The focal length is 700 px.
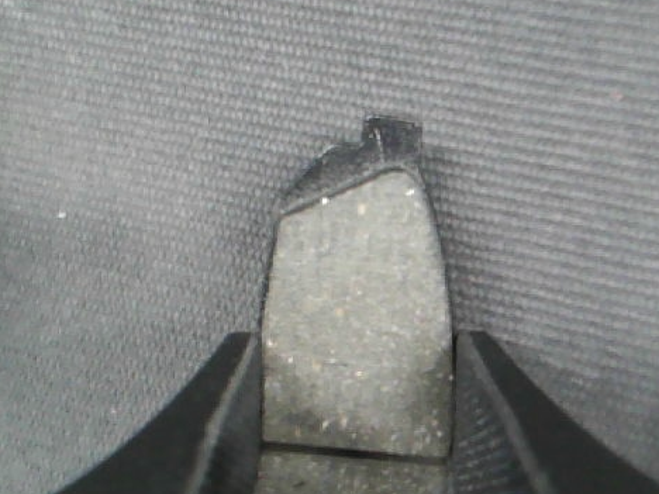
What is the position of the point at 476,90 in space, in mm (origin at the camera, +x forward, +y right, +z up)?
(131, 28, 30)

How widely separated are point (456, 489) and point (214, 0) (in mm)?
104

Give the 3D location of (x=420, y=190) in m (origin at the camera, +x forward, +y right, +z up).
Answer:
(0.115, 0.015, 0.009)

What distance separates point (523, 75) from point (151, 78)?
0.250 ft

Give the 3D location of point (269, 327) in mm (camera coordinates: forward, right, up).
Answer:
(115, -9, -13)

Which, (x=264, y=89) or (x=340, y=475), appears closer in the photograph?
(x=340, y=475)

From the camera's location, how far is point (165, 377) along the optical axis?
0.15 meters

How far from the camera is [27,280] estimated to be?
16.1cm

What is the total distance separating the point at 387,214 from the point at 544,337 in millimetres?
42

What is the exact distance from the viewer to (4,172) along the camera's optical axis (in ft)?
0.52

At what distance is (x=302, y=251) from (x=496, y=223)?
0.04 metres

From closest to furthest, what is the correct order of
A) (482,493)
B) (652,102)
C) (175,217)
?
1. (482,493)
2. (652,102)
3. (175,217)

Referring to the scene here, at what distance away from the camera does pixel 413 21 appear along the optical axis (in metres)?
0.13

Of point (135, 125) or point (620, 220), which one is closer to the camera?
point (620, 220)

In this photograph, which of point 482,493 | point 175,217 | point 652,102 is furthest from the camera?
point 175,217

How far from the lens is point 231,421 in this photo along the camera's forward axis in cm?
9.4

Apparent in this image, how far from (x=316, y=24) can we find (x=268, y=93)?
0.02 metres

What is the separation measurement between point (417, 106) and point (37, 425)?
110 millimetres

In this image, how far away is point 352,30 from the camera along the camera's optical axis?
0.447ft

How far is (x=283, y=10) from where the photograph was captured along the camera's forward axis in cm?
14.0

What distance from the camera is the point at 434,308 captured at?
0.11m

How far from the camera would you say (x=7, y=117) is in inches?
6.20

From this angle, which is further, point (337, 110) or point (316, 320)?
point (337, 110)
